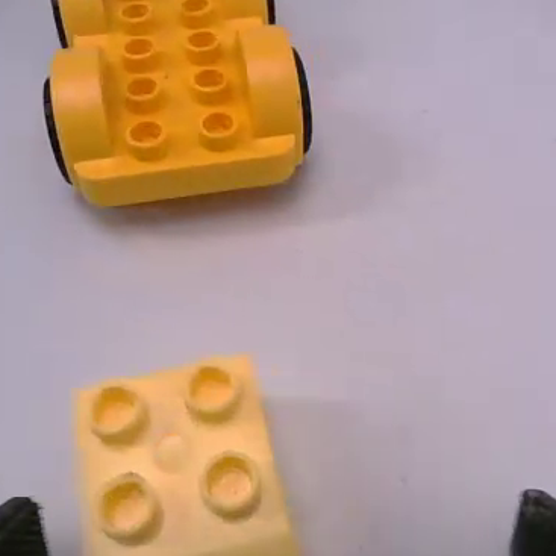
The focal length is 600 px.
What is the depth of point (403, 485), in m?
0.115
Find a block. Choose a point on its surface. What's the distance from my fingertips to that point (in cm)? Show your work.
Where the fingertips would meet: pixel (277, 527), depth ~ 9.5 cm
Block: pixel (184, 508), depth ~ 9.0 cm
Forward = object depth - fingertip depth = 9.0 - 9.5 = -0.5 cm
Right of the fingertips ~ -1.4 cm
Down from the fingertips ~ -0.5 cm
Distance = sqrt(forward**2 + right**2 + down**2) = sqrt((-0.5)**2 + (-1.4)**2 + (-0.5)**2) = 1.6 cm
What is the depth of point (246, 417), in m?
0.099
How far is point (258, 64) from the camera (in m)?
0.133
